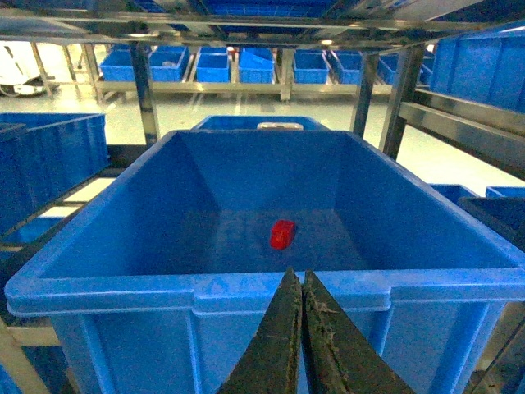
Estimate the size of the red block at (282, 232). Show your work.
True size ~ 5.3 cm
Edges: (280, 249), (285, 220)
Size in the image = sqrt((285 - 280)**2 + (249 - 220)**2) = 29 px
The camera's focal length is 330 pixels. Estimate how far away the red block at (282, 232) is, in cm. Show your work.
Distance = focal length * true size / size in the image = 330 * 5.3 / 29 = 60.3 cm
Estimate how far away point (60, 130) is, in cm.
78.2
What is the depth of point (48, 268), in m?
0.216
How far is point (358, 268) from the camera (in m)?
0.516
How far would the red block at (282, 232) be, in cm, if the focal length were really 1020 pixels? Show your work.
Distance = focal length * true size / size in the image = 1020 * 5.3 / 29 = 186.4 cm
